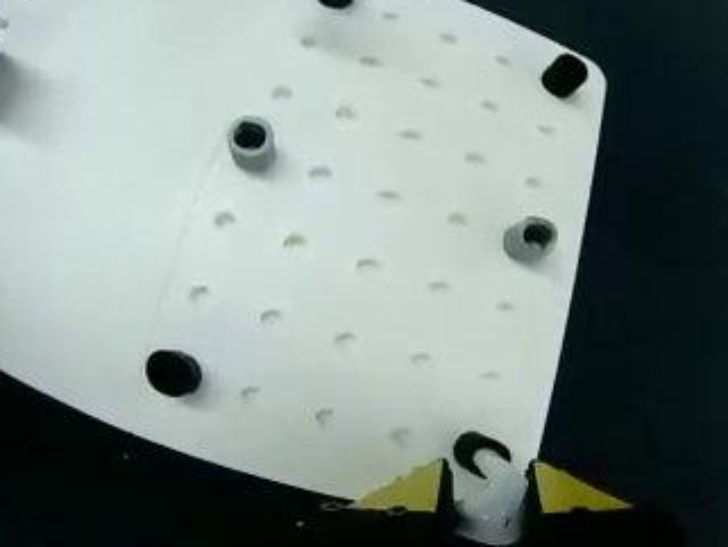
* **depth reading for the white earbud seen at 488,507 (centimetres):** 11.2
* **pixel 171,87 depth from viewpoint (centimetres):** 12.8
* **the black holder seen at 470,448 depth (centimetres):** 11.6
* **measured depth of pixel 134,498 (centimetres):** 11.4
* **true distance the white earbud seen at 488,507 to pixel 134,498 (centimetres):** 9.8
